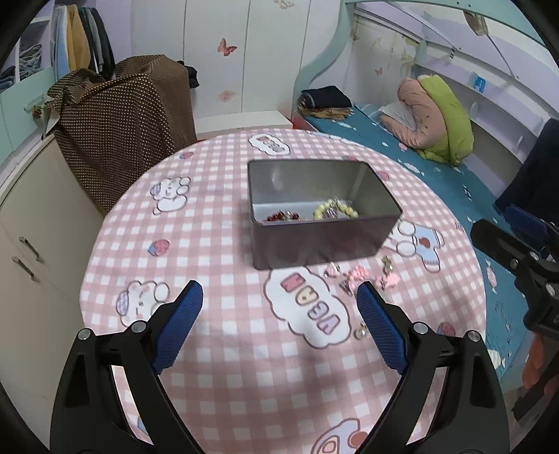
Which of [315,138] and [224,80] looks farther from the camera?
[224,80]

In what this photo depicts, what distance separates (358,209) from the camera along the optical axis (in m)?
0.269

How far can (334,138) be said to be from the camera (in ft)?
1.397

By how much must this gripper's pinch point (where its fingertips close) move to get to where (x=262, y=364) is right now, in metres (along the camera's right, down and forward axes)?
(-0.014, 0.078, 0.017)

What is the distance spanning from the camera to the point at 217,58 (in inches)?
39.68

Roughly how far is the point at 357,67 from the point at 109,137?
1.680m

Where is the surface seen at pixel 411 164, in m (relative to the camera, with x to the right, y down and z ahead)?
(0.740, -0.340, 1.010)

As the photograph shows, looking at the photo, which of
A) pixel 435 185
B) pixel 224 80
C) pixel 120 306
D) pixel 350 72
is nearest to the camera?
pixel 120 306

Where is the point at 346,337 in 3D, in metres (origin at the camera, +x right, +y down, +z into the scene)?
(0.059, 0.100, 0.166)

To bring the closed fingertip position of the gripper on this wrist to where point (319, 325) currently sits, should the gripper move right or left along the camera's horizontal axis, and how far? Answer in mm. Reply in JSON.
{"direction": "right", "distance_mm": 35}

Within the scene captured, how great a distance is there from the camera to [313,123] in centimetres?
122.3

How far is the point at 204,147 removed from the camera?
36.4cm

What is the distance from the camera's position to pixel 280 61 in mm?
1141

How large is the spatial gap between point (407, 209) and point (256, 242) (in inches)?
9.91

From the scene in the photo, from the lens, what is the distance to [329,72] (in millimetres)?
1260

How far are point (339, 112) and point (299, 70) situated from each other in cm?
43.0

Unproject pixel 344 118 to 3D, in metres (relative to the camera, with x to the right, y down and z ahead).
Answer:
(0.450, -0.743, 1.318)

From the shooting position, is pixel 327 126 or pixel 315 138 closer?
pixel 315 138

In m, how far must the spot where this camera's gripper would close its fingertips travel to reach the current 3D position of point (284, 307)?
0.067

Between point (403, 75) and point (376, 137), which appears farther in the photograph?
point (403, 75)

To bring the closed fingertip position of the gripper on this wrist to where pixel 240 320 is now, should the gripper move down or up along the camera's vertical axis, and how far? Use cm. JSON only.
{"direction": "down", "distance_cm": 4.8}

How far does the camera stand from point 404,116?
1159 mm

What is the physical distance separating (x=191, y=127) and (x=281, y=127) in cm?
54.5

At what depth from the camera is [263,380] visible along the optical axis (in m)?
0.137

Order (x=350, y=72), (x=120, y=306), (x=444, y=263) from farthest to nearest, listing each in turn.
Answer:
(x=350, y=72) → (x=444, y=263) → (x=120, y=306)

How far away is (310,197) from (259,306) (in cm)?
15.2

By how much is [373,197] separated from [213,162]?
250 mm
